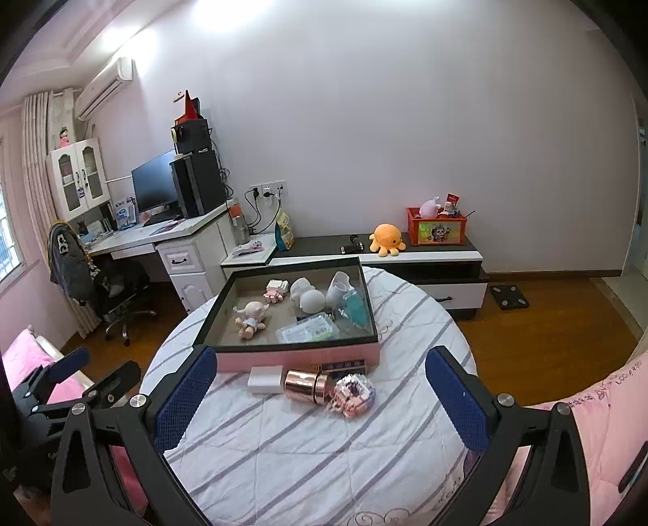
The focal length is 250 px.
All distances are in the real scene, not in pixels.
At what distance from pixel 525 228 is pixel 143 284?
2.884m

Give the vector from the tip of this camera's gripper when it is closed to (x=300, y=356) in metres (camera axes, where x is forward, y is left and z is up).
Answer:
(0.205, 0.027, -0.073)

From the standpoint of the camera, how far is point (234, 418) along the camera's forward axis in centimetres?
28.6

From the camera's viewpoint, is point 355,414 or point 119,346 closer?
point 355,414

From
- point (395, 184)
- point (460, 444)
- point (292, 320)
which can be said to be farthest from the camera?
point (395, 184)

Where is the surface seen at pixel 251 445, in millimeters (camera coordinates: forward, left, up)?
(249, 84, -208)

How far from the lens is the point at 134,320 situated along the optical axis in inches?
68.31

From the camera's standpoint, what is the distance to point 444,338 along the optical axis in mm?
355

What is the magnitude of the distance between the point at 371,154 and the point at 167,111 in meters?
1.489

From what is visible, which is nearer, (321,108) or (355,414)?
(355,414)

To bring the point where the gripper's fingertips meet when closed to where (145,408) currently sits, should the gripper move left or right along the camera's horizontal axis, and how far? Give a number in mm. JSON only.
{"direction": "left", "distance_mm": 58}

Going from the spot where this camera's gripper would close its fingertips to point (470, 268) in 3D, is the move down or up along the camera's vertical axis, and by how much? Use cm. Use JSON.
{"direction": "up", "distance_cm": 8.2}

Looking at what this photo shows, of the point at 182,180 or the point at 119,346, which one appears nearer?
the point at 182,180

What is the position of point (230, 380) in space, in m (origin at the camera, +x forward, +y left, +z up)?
(0.346, 0.138, -0.160)

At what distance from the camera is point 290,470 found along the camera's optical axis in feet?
0.715

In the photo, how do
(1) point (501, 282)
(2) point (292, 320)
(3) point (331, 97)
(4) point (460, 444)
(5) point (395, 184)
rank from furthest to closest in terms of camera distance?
(1) point (501, 282), (5) point (395, 184), (3) point (331, 97), (2) point (292, 320), (4) point (460, 444)

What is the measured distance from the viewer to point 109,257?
1402mm

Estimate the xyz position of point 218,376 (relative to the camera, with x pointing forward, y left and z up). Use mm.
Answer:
(353, 160, -158)

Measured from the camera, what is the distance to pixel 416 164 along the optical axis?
4.218 ft

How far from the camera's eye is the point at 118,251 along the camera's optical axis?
1.283 meters

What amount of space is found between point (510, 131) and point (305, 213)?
1.487 m

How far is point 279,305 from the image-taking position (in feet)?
1.628

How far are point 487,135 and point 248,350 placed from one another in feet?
5.439

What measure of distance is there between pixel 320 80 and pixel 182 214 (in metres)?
1.175

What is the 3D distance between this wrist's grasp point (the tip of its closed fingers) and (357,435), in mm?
198

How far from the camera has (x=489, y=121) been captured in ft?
3.374

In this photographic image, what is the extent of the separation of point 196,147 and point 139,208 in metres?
0.815
